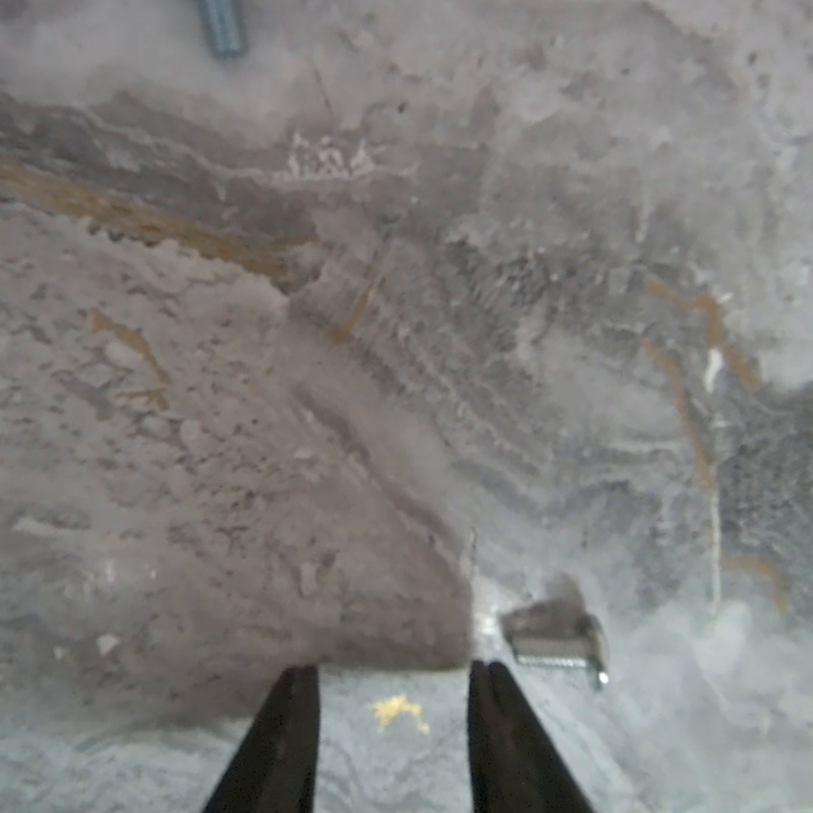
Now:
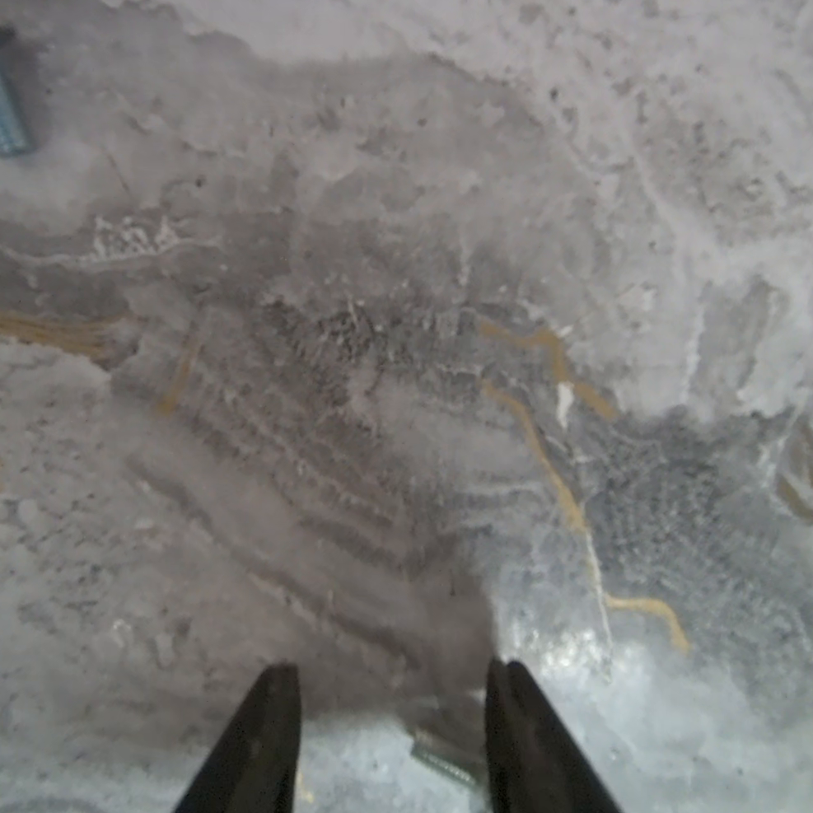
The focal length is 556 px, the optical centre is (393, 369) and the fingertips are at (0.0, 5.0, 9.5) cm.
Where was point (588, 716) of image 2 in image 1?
[688, 667]
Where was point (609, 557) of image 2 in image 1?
[730, 519]
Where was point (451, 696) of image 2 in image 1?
[566, 640]
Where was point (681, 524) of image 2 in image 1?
[798, 493]
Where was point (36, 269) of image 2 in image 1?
[227, 181]
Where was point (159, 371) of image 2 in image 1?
[337, 299]
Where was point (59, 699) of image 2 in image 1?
[199, 622]
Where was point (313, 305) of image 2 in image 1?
[495, 247]
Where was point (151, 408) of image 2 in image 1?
[324, 337]
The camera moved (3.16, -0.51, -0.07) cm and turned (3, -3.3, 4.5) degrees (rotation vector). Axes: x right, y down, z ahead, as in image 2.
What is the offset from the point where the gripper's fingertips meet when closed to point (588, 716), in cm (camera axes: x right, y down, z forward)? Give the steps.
Match in image 1: (688, 667)
Lens distortion: small
Corrected for the turn = (688, 667) rotated by (-3, 3.3, -4.5) degrees = (766, 690)
Parallax in x = 766 - 588 = 178 px
Pixels from centre = 766 - 393 = 373 px
Depth = (focal length × move right - pixels from centre × move ahead) / parallax = (556 × 3.16 - 373 × (-0.07)) / 178 = (1756.96 - (-26.11)) / 178 = 1783.07 / 178 = 10.0 cm
Right of the camera ≈ 3.6 cm
Down from the camera ≈ 5.8 cm
From the fingertips = (right, down, depth) - fingertips = (3.6, 5.8, 10.0) - (0.0, 5.0, 9.5) = (3.6, 0.8, 0.5) cm
Would closing now pinch that exact spot? maybe
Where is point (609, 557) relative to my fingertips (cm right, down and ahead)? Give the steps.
Match in image 1: (730, 519)
Lens distortion: small
Corrected for the turn = (730, 519) rotated by (-3, 3.3, -4.5) degrees = (794, 527)
Parallax in x = 794 - 609 = 185 px
Pixels from centre = 794 - 393 = 401 px
Depth = (focal length × move right - pixels from centre × move ahead) / parallax = (556 × 3.16 - 401 × (-0.07)) / 185 = (1756.96 - (-28.07)) / 185 = 1785.03 / 185 = 9.6 cm
Right of the camera ≈ 3.8 cm
Down from the camera ≈ 3.1 cm
From the fingertips = (right, down, depth) - fingertips = (3.8, 3.1, 9.6) - (0.0, 5.0, 9.5) = (3.8, -1.9, 0.1) cm
Would closing now pinch that exact spot? maybe
